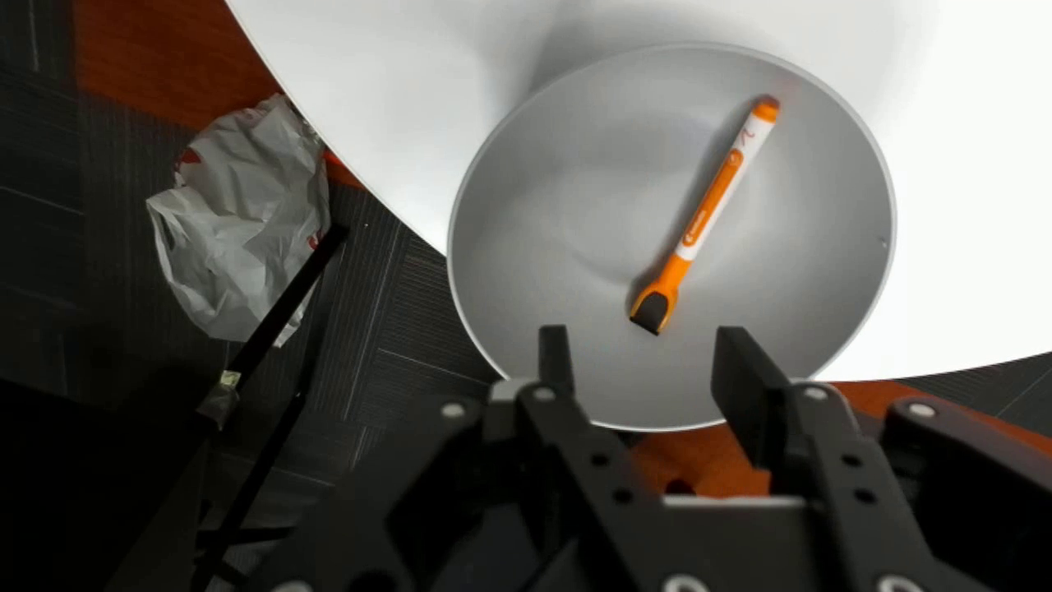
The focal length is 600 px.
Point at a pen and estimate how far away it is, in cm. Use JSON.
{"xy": [708, 211], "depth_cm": 27.8}
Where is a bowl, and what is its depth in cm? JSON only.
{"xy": [542, 205], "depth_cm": 28.7}
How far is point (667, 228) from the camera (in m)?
0.298
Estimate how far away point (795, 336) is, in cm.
27.4
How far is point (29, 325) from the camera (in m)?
1.339
